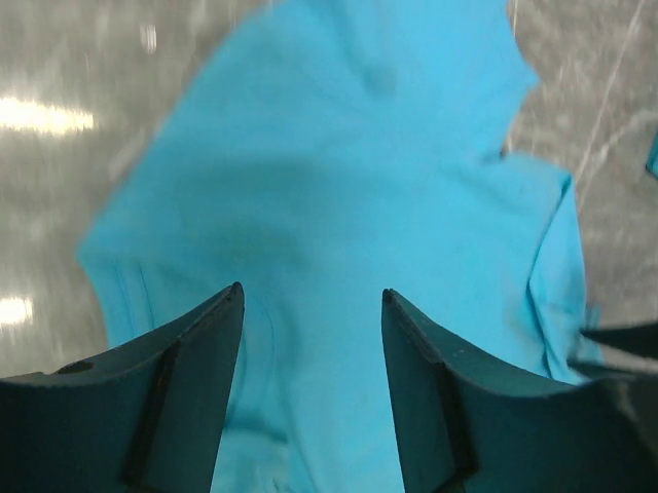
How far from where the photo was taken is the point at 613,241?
1.422 ft

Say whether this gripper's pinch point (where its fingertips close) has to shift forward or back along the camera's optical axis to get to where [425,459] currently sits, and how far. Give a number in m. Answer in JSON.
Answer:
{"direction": "back", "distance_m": 0.066}

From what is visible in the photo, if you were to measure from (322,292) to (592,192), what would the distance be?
0.310 meters

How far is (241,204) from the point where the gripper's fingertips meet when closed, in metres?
0.094

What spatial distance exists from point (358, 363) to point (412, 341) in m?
0.200

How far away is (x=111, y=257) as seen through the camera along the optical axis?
0.196 meters

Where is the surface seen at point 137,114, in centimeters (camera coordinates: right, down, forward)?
(-9.1, -6.4, 19.1)

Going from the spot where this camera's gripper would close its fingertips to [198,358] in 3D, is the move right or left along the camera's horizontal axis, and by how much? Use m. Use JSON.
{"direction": "left", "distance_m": 0.026}

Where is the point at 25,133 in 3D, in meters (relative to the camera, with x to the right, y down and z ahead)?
(-0.130, -0.050, 0.172)

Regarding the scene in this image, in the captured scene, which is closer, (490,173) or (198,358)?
(198,358)

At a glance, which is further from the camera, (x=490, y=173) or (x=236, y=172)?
(x=490, y=173)

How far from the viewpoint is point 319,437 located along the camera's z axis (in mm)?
284

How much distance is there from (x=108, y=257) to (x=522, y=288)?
335mm

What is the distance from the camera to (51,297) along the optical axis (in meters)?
0.188

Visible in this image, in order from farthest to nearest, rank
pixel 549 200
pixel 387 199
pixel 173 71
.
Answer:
pixel 549 200
pixel 387 199
pixel 173 71

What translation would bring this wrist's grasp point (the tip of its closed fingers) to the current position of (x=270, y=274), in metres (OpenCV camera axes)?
(-0.028, -0.002, 0.091)

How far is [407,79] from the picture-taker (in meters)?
0.262

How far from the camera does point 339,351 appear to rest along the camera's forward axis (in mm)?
277

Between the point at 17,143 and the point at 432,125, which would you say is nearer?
the point at 17,143

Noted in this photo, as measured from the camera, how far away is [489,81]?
0.298 m

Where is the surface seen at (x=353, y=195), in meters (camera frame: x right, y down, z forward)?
(0.016, -0.034, 0.257)

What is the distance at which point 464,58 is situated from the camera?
281 millimetres

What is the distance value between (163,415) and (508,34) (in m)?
0.336

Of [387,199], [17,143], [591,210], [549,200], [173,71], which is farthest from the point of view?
[591,210]

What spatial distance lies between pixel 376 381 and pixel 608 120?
0.333 m

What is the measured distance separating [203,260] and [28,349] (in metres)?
0.090

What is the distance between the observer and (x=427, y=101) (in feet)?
0.893
